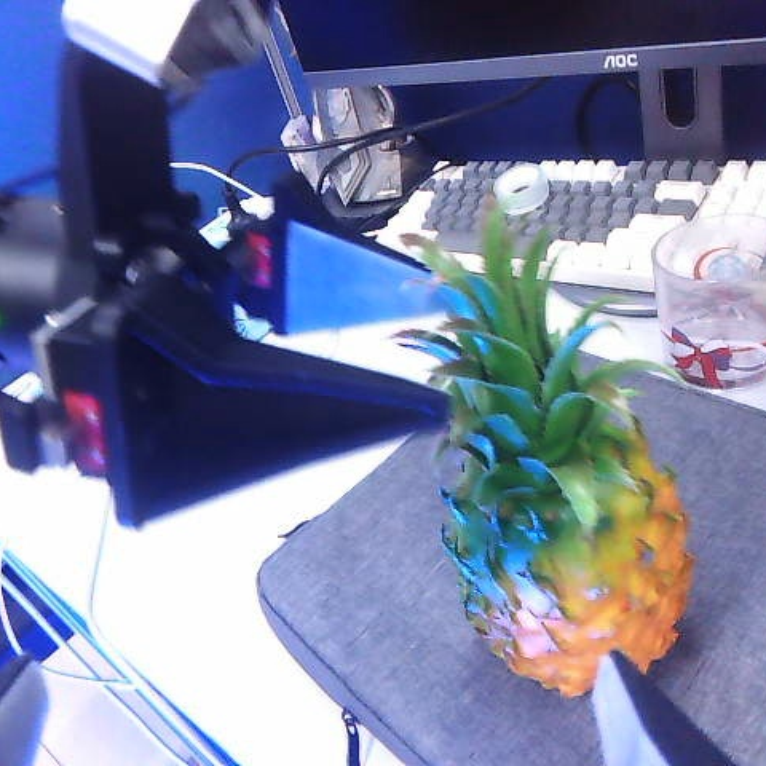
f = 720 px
the pineapple near (x=565, y=527) left/right from fingers: 0.07 m to the right
TCP advance needed to reach the pineapple near (x=565, y=527): 0.14 m
